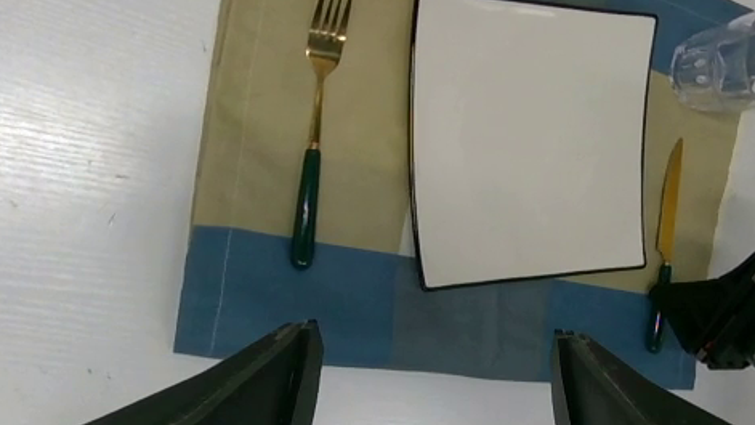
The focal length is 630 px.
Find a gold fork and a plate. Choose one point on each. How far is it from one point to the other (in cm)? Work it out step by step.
Gold fork: at (326, 36), depth ≈ 42.4 cm
Plate: at (526, 89), depth ≈ 49.0 cm
Difference in the image plane ≈ 14.3 cm
Depth difference = 49.0 − 42.4 = 6.6 cm
Distance = √(difference in the image plane² + depth difference²) = √(14.3² + 6.6²) = 15.7 cm
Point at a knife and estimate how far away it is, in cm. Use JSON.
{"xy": [672, 180], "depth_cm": 57.4}
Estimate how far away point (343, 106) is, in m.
0.44
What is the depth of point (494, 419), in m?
0.54
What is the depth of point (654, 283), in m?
0.58
